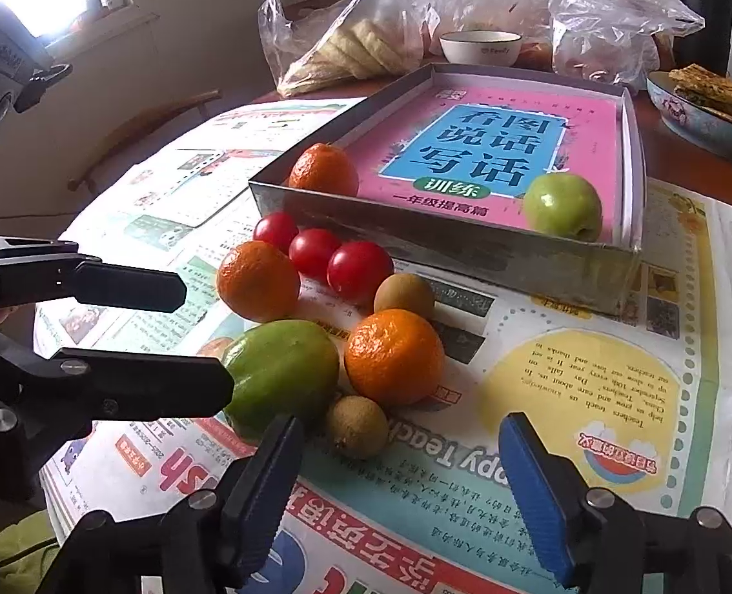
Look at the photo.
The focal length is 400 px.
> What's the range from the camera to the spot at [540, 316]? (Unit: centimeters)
Depth: 17.3 cm.
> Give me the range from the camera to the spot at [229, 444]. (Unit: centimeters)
It's 15.5 cm away.
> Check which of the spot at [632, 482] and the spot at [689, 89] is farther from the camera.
It's the spot at [689, 89].
